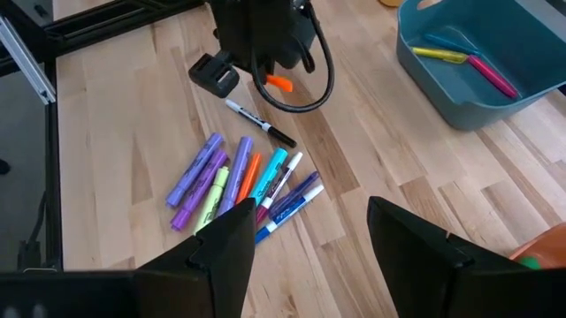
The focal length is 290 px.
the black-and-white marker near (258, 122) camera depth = 0.425 m
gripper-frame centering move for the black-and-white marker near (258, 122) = 0.055 m left; 0.042 m down
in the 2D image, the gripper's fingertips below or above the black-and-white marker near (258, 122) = below
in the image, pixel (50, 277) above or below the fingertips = below
